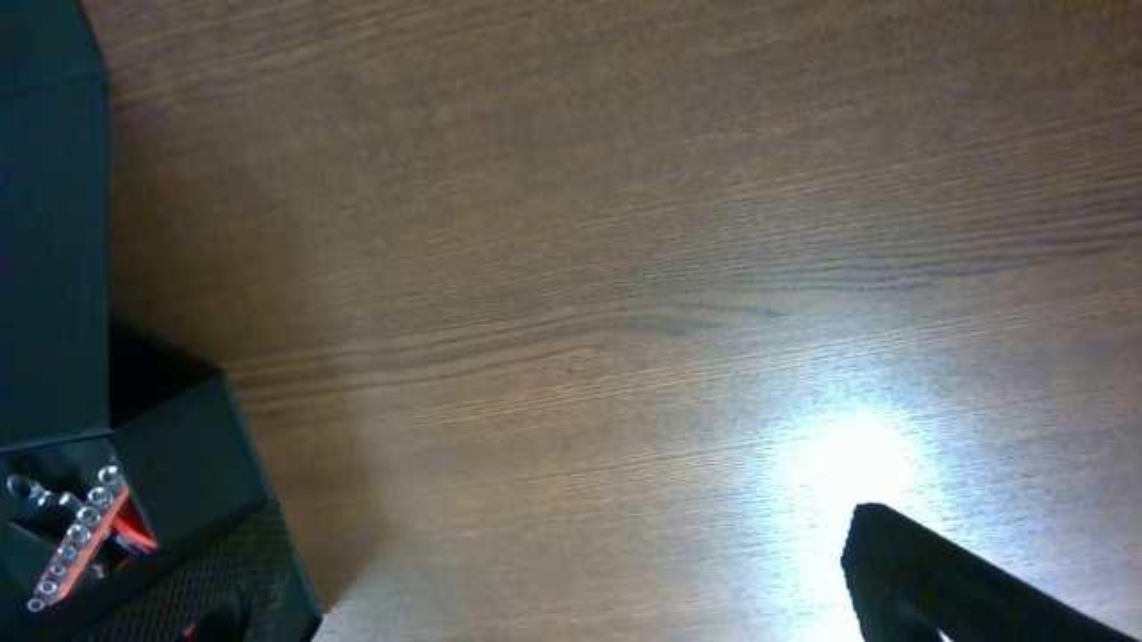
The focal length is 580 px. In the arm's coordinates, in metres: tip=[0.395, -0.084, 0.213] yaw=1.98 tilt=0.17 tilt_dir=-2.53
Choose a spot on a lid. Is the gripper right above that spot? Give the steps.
Lid: pixel (54, 81)
Spot straight below the gripper: (582, 276)
Error right in the image ~ -0.267 m
Error up in the image ~ 0.097 m
Image right, in the arm's axes = (cos(yaw), sin(yaw)) = (cos(1.98), sin(1.98)) = (-0.398, 0.917)
Image up, in the arm's axes = (-sin(yaw), cos(yaw)) = (-0.917, -0.398)
Move = error right * image right + error up * image up = -0.267 * (-0.398, 0.917) + 0.097 * (-0.917, -0.398) = (0.017, -0.283) m
New position = tip + move = (0.395, -0.084) + (0.017, -0.283) = (0.412, -0.367) m
Distance to move = sqrt(0.017**2 + (-0.283)**2) = 0.284 m
Lined up (within 0.02 m)? 0.284 >= 0.02, so no
